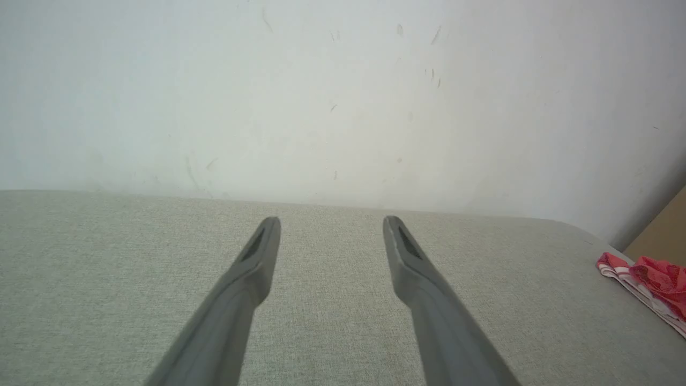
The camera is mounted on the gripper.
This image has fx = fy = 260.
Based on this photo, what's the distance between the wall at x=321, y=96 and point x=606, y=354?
The wall at x=321, y=96 and point x=606, y=354 are 47.6 cm apart.
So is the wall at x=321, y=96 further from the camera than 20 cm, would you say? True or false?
True
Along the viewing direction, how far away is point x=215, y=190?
The distance between the lens and point x=215, y=190 is 50.5 cm.
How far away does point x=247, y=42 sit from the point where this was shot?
Along the camera's viewing axis, point x=247, y=42 is 39.2 cm out.
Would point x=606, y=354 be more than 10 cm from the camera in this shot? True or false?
True
